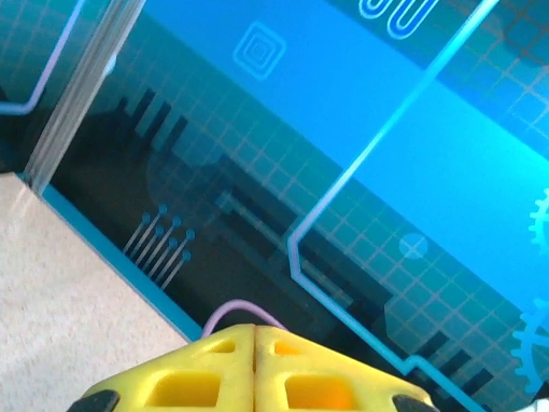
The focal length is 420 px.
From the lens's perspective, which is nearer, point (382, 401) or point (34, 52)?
point (382, 401)

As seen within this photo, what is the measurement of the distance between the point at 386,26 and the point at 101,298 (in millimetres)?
634

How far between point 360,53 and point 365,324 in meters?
0.444

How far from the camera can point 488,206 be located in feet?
2.103

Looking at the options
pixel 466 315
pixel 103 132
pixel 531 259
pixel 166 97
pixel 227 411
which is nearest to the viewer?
pixel 227 411

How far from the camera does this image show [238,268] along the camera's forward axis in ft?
2.557

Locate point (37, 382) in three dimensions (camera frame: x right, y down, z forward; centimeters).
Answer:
(-30.3, 22.5, 51.8)

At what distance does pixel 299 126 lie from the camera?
700mm

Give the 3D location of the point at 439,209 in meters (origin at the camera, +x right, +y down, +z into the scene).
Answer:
(0.254, 0.005, 0.662)

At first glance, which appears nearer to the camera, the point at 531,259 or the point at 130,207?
the point at 531,259

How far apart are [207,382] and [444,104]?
64.4cm

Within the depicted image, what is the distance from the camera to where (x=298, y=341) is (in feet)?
0.271

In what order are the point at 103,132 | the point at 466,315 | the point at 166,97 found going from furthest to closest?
the point at 103,132 → the point at 166,97 → the point at 466,315

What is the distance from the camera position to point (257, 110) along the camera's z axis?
0.716 m

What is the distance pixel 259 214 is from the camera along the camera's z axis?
748mm

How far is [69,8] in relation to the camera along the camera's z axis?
659 mm

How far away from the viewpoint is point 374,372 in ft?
0.235

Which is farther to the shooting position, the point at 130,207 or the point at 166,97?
the point at 130,207

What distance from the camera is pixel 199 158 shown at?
763 mm

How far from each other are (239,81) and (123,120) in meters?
0.252

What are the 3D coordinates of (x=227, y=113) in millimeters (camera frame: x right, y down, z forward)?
(-83, -162, 732)

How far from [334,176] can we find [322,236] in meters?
0.105

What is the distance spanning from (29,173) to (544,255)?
3.068 feet
